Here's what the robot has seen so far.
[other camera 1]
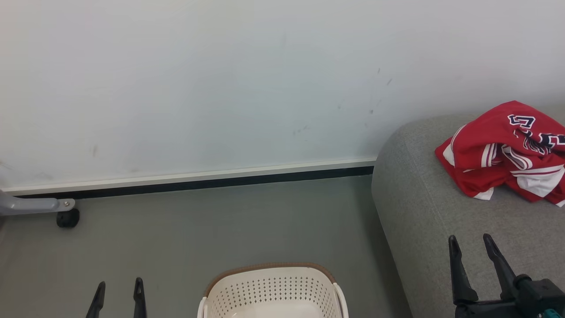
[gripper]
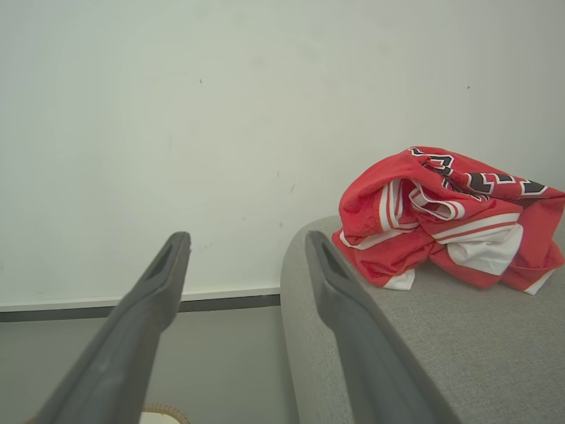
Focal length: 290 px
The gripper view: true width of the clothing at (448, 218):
143 mm
